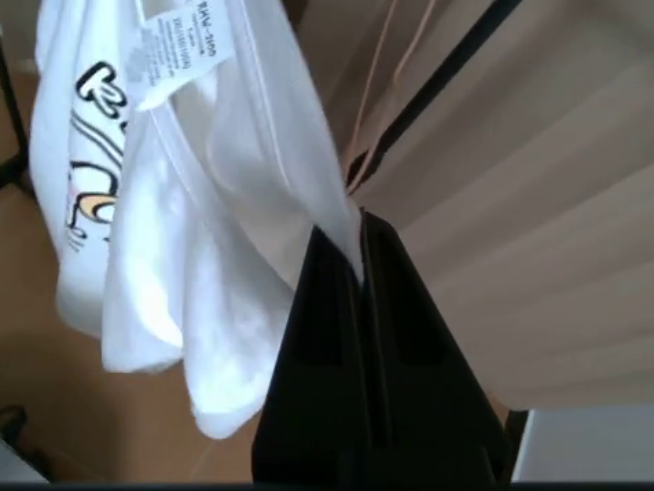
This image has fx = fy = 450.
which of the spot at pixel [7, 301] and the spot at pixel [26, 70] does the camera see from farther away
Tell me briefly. The spot at pixel [26, 70], by depth.
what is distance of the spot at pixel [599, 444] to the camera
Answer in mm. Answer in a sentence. The camera is 1165 millimetres from the spot at pixel [599, 444].
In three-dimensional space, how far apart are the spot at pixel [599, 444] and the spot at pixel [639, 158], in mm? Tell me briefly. About 846 millimetres, straight-line.
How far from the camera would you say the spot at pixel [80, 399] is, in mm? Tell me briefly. Approximately 1047 millimetres.
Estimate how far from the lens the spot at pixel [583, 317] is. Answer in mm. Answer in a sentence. The depth is 1006 millimetres.
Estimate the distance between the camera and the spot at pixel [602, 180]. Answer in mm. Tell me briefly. Around 748 millimetres.
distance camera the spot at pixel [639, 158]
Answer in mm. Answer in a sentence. The camera is 691 millimetres from the spot at pixel [639, 158].
